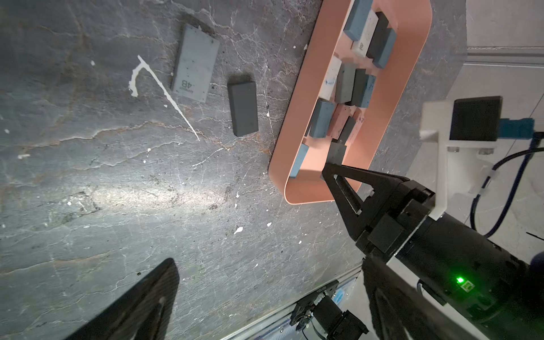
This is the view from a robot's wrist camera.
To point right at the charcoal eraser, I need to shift 2.6 centimeters to the left and 5.0 centimeters up.
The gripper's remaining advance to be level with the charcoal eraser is 11.6 centimeters.
